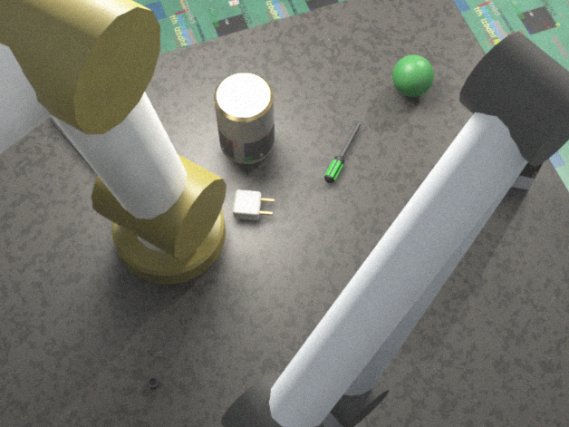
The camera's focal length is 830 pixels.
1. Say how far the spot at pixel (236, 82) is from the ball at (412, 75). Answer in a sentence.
It comes to 9.6 inches.
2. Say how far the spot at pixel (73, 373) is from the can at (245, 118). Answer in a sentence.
It comes to 14.3 inches.
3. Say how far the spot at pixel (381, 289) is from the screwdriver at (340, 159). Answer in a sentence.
It comes to 23.1 inches.
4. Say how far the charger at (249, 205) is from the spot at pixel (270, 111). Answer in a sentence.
It comes to 4.9 inches.
